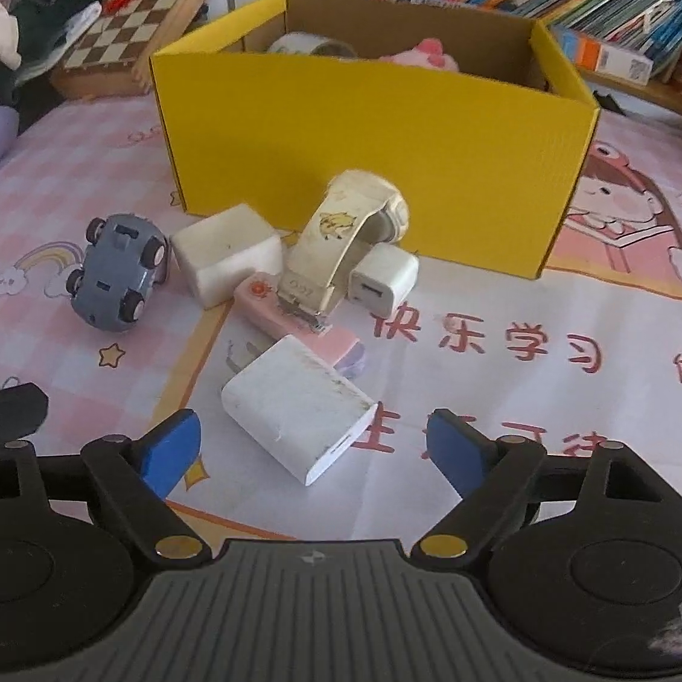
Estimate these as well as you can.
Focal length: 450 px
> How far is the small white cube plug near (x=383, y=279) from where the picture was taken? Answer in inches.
Looks like 8.8 inches.
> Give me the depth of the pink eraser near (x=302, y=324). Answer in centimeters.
Estimated at 21.6 centimeters.
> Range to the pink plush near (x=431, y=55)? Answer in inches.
12.7 inches.
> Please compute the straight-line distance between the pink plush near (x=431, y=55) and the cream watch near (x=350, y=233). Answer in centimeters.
About 23.5 centimeters, straight-line.
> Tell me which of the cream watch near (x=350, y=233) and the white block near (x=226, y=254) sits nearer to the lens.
The cream watch, by the look of it.
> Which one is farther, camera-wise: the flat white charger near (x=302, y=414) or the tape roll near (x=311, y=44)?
The tape roll is farther.
